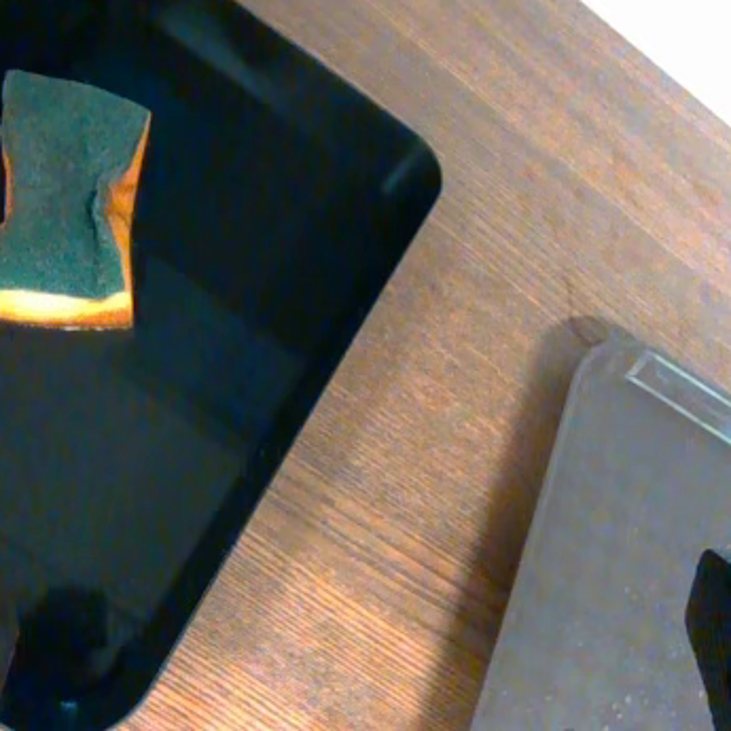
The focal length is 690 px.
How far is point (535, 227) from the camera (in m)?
0.382
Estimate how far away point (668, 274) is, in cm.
41.0
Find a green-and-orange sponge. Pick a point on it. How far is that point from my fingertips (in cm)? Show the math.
Where the fingertips would meet: at (349, 595), depth ≈ 9.5 cm
Green-and-orange sponge: at (64, 229), depth ≈ 25.2 cm
Forward = object depth − fingertip depth = 25.2 − 9.5 = 15.7 cm
Right of the fingertips ≈ -10.6 cm
Down from the fingertips ≈ -7.9 cm
Total distance = √(forward² + right² + down²) = √(15.7² + (-10.6)² + (-7.9)²) = 20.5 cm
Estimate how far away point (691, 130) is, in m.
0.471
